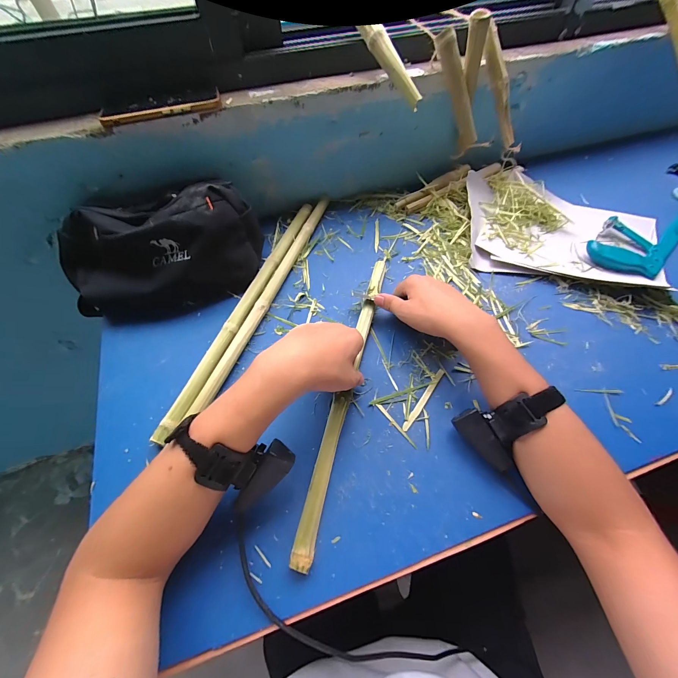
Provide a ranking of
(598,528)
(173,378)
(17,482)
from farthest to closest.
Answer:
(17,482), (173,378), (598,528)

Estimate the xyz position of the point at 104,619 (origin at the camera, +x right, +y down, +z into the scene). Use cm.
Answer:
(-16.8, 20.2, 21.2)

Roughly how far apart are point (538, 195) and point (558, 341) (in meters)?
0.297

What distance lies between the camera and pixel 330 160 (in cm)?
53.3

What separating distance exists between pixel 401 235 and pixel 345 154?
177 millimetres

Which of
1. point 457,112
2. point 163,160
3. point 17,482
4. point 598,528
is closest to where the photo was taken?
point 598,528

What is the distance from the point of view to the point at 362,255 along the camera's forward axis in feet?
1.733

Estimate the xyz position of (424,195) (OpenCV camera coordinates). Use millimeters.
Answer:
(169, -283, 581)

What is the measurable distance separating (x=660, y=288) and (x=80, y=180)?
2.945 ft

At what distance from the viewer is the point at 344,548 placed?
309 millimetres

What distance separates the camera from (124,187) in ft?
1.535

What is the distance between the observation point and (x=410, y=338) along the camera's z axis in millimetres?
439

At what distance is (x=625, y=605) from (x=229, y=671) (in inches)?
41.63

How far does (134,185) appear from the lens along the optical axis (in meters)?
0.470

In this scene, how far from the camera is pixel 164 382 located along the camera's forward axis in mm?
407

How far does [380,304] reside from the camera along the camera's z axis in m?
0.420

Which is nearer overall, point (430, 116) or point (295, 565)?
point (295, 565)

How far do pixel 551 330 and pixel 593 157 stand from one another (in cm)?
56.8

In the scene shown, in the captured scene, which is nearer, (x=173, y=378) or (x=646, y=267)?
(x=173, y=378)

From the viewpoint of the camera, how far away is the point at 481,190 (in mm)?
573

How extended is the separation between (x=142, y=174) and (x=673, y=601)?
765 millimetres

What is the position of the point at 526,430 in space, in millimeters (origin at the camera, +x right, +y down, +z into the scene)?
(192, 93, 301)

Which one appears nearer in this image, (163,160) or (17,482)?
(163,160)
